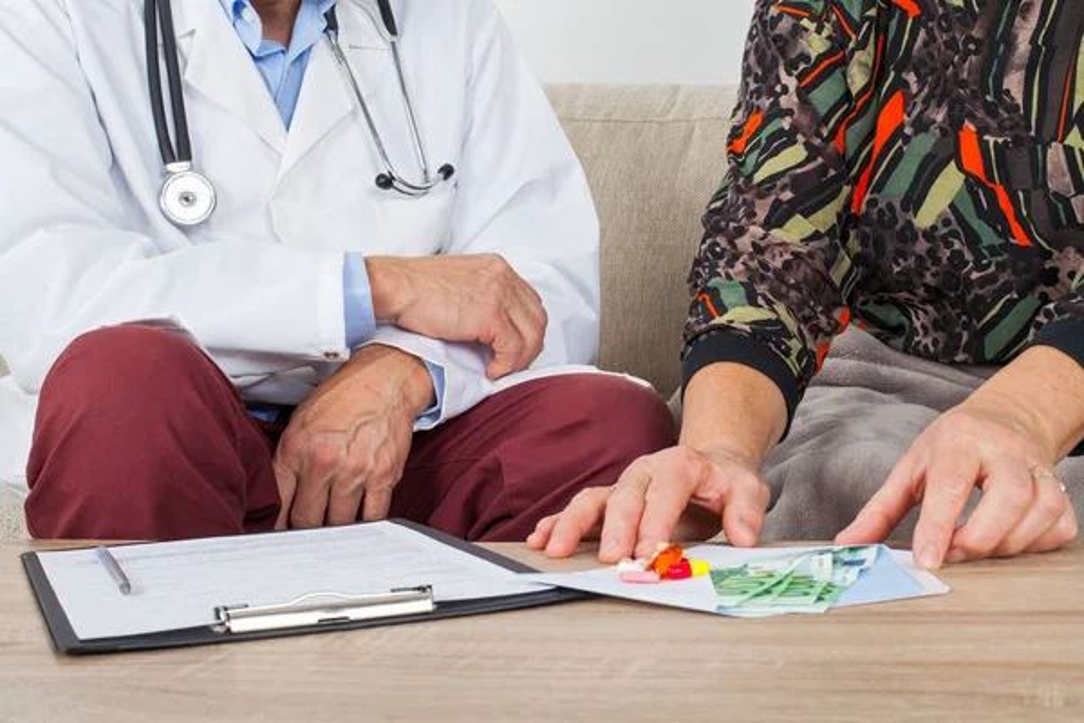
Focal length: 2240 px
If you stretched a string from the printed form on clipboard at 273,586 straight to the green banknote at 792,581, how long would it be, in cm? About 30.1 centimeters.
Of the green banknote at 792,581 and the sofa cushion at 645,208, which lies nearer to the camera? The green banknote.
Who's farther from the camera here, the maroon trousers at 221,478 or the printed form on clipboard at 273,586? The maroon trousers.
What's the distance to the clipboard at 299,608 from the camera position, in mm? About 1235 millimeters.
